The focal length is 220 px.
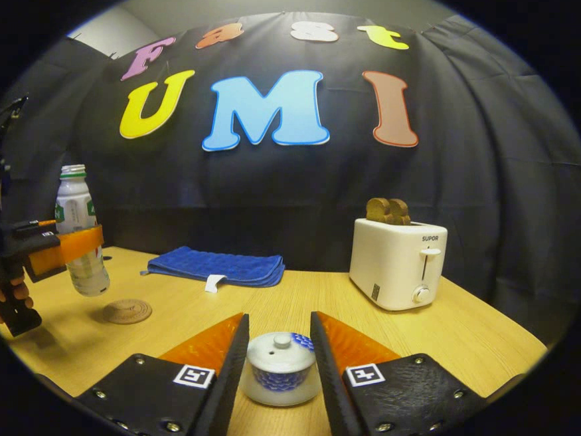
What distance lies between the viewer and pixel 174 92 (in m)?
0.555

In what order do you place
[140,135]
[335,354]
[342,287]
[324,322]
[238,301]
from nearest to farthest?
[335,354], [324,322], [238,301], [342,287], [140,135]

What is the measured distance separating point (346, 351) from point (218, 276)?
40.1 centimetres

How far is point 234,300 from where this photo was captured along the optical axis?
36.9cm

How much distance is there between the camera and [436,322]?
24.3 centimetres

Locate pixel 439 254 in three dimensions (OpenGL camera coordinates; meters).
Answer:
(0.242, -0.063, -0.275)

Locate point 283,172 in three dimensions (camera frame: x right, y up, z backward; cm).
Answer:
(-1.7, 13.7, -55.0)

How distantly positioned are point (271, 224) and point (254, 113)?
1.229ft

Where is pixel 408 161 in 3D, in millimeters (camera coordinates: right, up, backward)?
(336, 184, -514)

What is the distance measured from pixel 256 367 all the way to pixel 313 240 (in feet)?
1.524

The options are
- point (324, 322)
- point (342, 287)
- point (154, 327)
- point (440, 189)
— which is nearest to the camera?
point (324, 322)

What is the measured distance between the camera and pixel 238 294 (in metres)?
0.394

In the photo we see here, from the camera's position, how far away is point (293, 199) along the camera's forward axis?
0.557 metres

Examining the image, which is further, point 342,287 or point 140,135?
point 140,135

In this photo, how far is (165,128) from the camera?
570 mm

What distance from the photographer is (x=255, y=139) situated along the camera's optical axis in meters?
0.545

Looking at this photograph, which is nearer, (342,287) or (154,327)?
(154,327)

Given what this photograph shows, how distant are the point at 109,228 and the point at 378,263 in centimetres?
94.3

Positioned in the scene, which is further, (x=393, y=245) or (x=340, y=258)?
(x=340, y=258)

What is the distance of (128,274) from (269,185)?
48.1cm

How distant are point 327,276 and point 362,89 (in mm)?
630

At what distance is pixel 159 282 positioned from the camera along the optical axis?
410 mm

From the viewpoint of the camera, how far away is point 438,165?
1.626 ft
